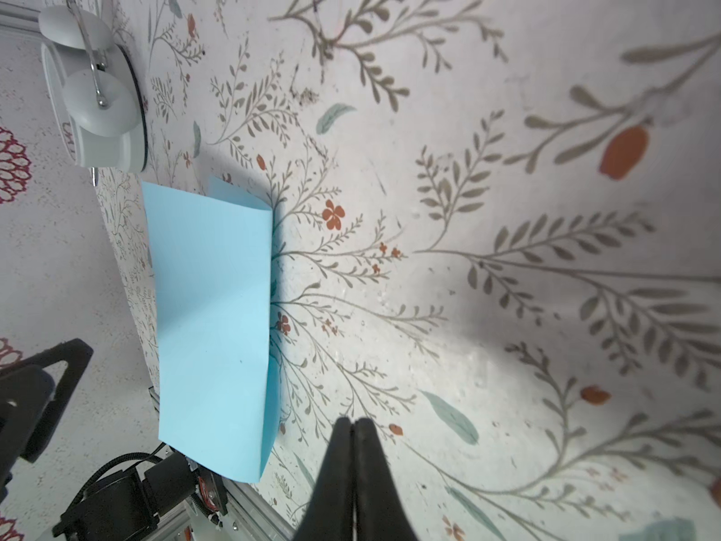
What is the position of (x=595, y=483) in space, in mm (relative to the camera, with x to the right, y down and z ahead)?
(70, 59, 92)

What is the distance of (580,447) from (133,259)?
1.896 ft

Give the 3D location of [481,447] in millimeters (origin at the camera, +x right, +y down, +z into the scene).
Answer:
(46, 63, 116)

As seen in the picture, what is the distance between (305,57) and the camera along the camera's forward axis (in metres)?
0.128

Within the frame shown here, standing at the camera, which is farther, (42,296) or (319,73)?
(42,296)

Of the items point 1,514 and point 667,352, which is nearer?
point 667,352

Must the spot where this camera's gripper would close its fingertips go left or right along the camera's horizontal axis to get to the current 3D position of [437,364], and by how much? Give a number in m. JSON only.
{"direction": "right", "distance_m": 0.032}

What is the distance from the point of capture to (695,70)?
0.060 metres

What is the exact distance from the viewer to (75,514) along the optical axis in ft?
1.172

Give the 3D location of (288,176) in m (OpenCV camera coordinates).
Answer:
(-0.038, -0.046, 0.156)

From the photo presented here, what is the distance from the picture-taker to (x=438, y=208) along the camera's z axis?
0.342 ft

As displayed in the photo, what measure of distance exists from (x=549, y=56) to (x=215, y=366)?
0.232 metres

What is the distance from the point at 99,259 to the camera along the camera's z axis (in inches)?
25.23

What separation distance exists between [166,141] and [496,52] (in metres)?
0.283

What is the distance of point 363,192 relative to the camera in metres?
0.125

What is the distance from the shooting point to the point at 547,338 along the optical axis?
0.091 metres

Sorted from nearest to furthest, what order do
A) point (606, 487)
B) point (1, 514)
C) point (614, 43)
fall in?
point (614, 43)
point (606, 487)
point (1, 514)

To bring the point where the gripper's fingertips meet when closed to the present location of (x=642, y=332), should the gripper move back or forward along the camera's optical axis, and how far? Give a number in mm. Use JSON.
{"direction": "back", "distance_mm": 20}

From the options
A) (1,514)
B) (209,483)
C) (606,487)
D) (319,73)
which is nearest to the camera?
(606,487)

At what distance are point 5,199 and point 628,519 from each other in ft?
2.920

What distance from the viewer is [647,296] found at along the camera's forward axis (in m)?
0.073

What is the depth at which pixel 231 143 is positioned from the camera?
187 millimetres

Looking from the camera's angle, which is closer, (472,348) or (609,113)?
(609,113)

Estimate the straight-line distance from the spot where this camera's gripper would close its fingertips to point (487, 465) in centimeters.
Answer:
5.8

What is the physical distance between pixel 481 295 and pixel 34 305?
81.8 centimetres

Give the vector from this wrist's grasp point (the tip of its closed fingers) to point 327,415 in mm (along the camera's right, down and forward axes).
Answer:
(-18, 35, 91)

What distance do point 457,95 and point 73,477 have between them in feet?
2.955
